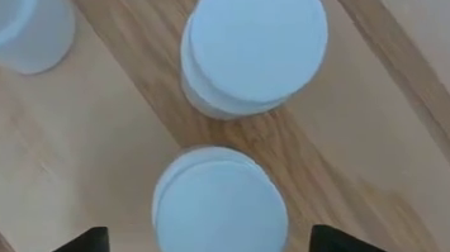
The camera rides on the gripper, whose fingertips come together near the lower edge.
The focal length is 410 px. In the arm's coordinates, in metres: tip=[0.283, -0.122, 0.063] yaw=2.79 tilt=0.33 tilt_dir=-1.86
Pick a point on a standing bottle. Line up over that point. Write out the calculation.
Standing bottle: at (219, 220)
Spot straight below the gripper: (214, 244)
Error right in the picture ~ 0.002 m
Error up in the picture ~ 0.006 m
Picture right, in the arm's axes = (cos(yaw), sin(yaw)) = (cos(2.79), sin(2.79)) = (-0.939, 0.344)
Picture up, in the arm's axes = (-sin(yaw), cos(yaw)) = (-0.344, -0.939)
Move = error right * picture right + error up * picture up = 0.002 * (-0.939, 0.344) + 0.006 * (-0.344, -0.939) = (-0.004, -0.005) m
Target = tip + move = (0.283, -0.122) + (-0.004, -0.005) = (0.279, -0.127) m
Length of the move = sqrt((-0.004)**2 + (-0.005)**2) = 0.006 m
Lined up before the move (within 0.02 m)? 0.006 < 0.02, so yes
